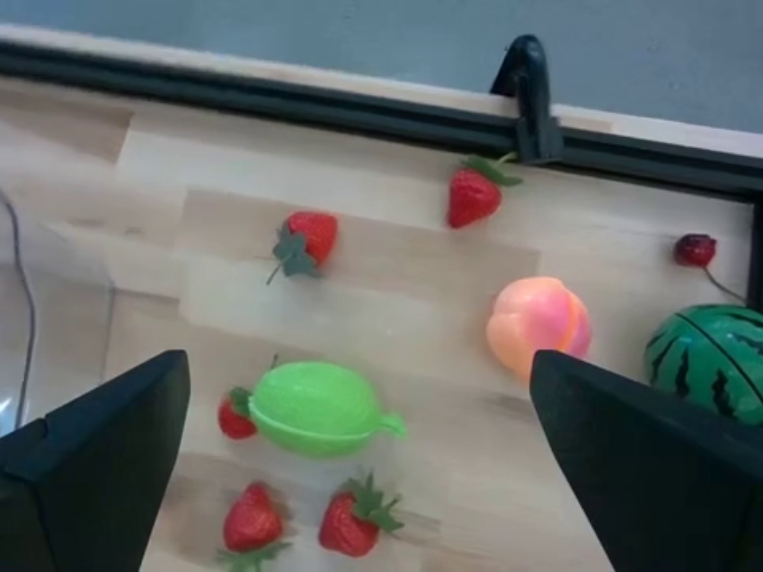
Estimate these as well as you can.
The arm nudges the green striped toy watermelon directly toward the green fruit near (317, 413). In which image direction does the green striped toy watermelon move, right or left?

Left

For an arm entering from the left edge of the camera's view, which of the green striped toy watermelon or the green fruit near (317, 413) is first in line?

The green fruit

If a marble started at the peach and rolled straight toward the right edge of the photo, would it cross the photo's centre line?

No

With a gradient filter shading the upper part of the frame, which of the peach or the green fruit near (317, 413) receives heavier shading?

The peach

